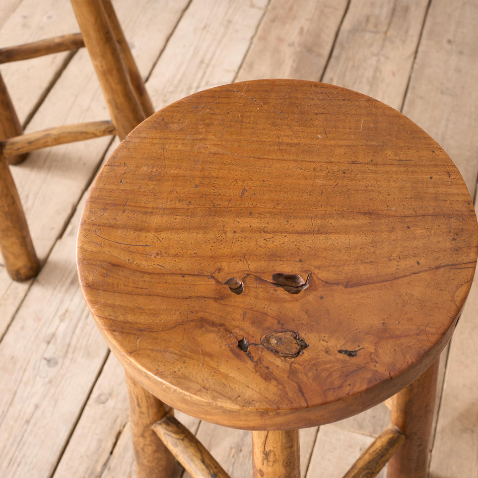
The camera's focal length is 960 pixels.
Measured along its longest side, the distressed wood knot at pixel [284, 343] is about 40 mm.
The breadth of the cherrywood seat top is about 344 mm.
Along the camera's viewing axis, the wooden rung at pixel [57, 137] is 1337 mm out.
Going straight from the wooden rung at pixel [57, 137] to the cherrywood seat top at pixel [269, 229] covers 592 mm.
